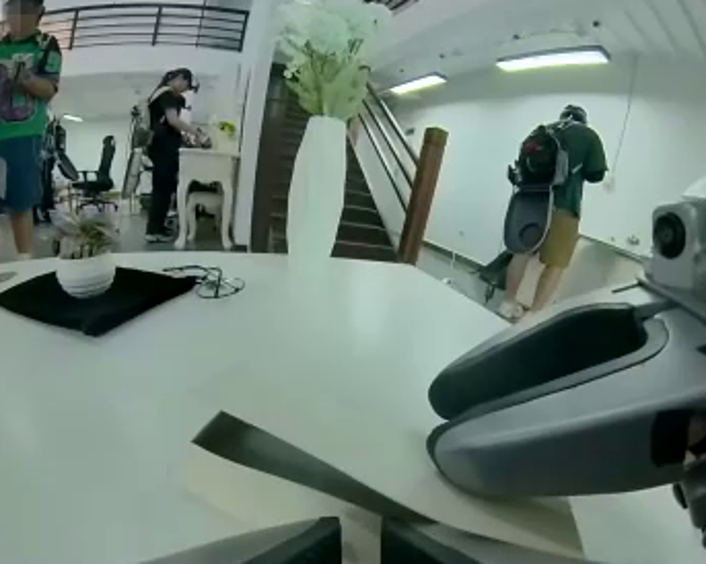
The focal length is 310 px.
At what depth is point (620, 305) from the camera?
0.350 feet

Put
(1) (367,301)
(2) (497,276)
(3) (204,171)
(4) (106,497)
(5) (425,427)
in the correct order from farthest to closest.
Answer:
1. (2) (497,276)
2. (3) (204,171)
3. (1) (367,301)
4. (5) (425,427)
5. (4) (106,497)

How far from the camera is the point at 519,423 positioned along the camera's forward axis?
0.235 feet

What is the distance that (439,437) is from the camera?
87 mm

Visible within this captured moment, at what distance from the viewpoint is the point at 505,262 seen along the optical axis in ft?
10.104

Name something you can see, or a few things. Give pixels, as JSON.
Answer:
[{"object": "case", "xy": [357, 544]}]

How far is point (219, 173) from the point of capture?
7.519 feet

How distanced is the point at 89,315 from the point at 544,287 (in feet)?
8.332

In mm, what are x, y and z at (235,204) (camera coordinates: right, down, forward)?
(-895, -620, 2382)

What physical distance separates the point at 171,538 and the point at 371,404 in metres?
0.141

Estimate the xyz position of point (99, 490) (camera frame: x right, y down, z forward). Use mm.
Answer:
(-119, 88, 97)

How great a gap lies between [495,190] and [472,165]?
512 mm

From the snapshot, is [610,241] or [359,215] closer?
[610,241]

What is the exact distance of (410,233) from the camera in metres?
2.836

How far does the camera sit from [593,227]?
2416 mm

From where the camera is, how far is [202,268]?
0.405m

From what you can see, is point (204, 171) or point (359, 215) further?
point (359, 215)

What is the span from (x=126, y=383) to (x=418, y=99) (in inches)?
216.38
